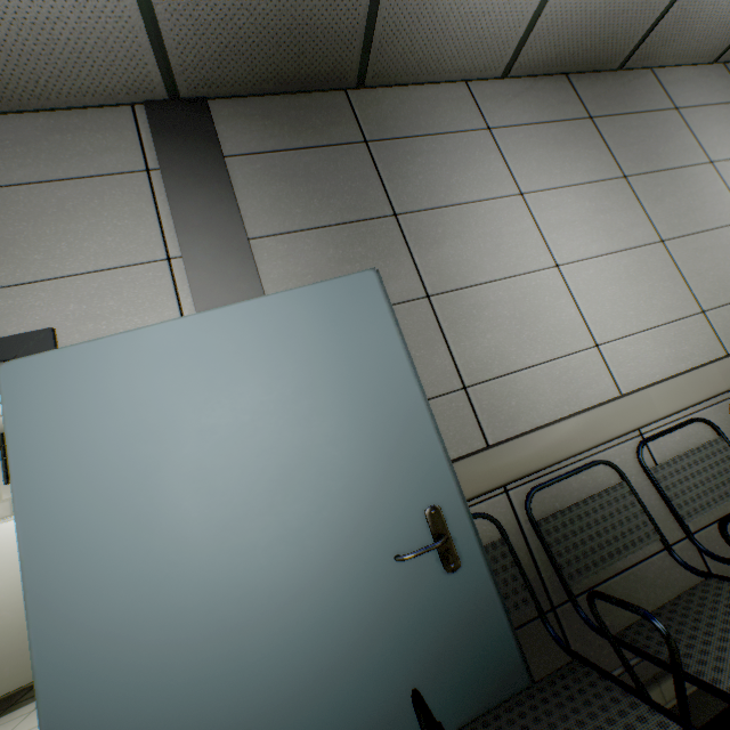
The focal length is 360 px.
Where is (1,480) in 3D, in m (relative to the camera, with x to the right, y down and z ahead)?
(-5.38, 1.71, 5.41)

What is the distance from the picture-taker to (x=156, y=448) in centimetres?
128

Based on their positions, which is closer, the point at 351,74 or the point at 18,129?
the point at 18,129

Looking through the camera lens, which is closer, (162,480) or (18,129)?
(162,480)

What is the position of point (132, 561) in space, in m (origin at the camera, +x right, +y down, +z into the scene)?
(-0.76, 0.64, 1.19)

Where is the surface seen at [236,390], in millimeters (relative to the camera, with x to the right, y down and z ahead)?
(-479, 96, 1363)

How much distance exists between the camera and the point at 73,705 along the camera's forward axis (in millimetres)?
1078

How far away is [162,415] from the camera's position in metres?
1.31

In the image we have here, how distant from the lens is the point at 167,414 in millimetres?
1316

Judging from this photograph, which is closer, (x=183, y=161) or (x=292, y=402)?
(x=292, y=402)

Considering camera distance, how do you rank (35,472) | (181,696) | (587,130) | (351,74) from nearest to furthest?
(181,696) → (35,472) → (351,74) → (587,130)

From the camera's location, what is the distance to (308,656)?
3.84ft

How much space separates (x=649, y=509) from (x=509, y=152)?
2.09 meters

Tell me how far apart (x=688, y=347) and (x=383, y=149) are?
6.67 ft

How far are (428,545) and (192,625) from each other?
2.61 ft

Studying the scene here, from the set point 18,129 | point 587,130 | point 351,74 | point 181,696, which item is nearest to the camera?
point 181,696

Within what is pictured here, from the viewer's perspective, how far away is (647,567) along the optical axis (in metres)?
1.64

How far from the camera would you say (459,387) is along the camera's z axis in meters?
1.72

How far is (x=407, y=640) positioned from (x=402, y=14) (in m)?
2.73

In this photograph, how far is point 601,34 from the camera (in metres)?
2.31

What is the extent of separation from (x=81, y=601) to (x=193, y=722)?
0.50 metres

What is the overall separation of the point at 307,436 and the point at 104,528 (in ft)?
2.35

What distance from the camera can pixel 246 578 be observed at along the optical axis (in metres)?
1.21
